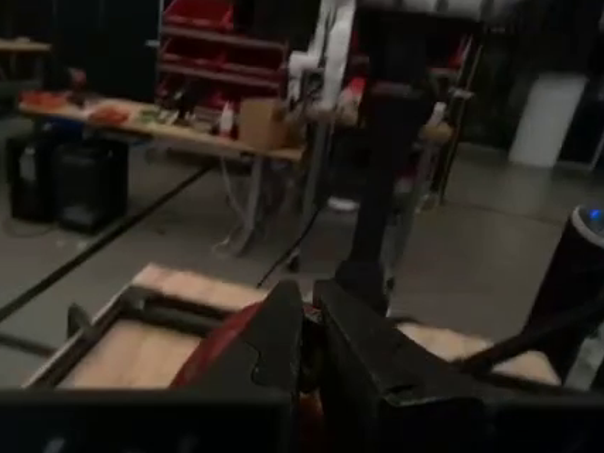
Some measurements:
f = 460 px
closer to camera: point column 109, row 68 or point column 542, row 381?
point column 542, row 381

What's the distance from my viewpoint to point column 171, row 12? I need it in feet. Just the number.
14.2

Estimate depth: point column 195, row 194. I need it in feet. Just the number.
12.7

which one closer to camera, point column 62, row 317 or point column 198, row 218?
point column 62, row 317

